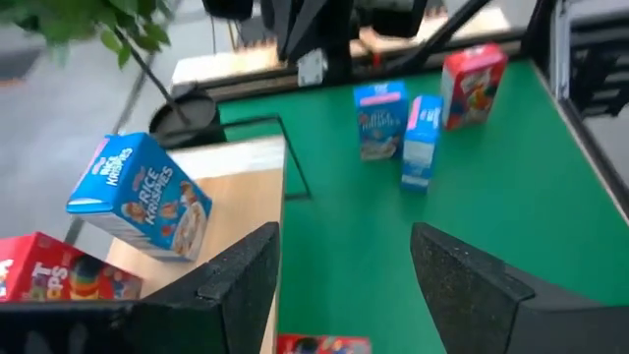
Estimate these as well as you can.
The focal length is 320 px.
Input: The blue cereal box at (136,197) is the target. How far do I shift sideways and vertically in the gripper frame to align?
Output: 15.3 cm to the left / 4.2 cm down
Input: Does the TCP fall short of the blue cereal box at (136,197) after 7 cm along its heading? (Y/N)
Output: Y
